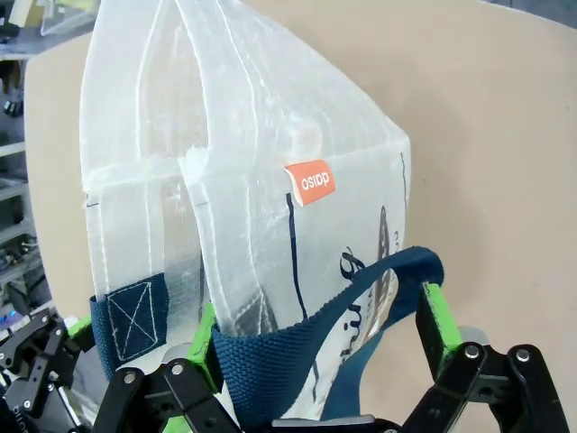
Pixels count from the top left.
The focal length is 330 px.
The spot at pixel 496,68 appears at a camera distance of 27.1cm.
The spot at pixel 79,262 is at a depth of 53.8cm.
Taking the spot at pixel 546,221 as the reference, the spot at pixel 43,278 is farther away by 164.9cm.
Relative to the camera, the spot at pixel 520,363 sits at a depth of 7.6cm.
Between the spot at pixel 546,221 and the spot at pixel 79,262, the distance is 74.8cm.
